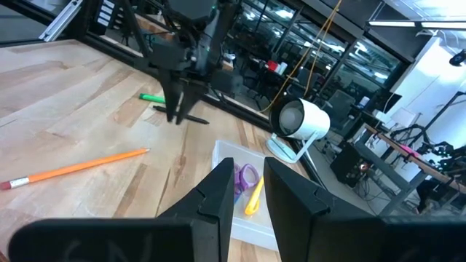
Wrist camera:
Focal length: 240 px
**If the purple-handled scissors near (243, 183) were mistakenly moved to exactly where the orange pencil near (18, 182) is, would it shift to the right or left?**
Left

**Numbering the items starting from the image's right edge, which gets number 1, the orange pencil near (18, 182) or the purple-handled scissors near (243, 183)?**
The purple-handled scissors

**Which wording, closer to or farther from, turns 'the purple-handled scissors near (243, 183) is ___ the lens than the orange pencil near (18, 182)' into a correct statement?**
Farther from

